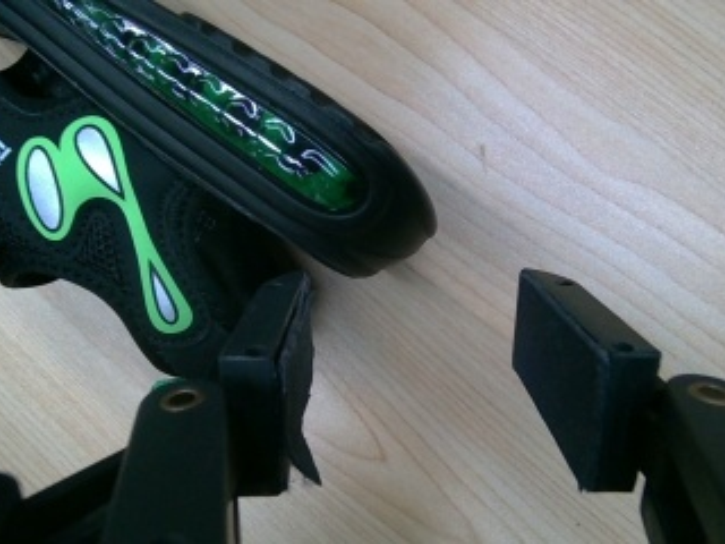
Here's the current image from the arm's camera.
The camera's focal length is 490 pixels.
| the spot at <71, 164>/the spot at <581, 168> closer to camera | the spot at <71, 164> |
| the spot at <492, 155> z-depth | 16.9 cm |
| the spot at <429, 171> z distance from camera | 17.1 cm |
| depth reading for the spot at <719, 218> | 15.9 cm |
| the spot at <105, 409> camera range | 17.5 cm |
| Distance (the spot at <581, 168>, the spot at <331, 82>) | 9.2 cm |
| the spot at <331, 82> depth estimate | 17.8 cm |
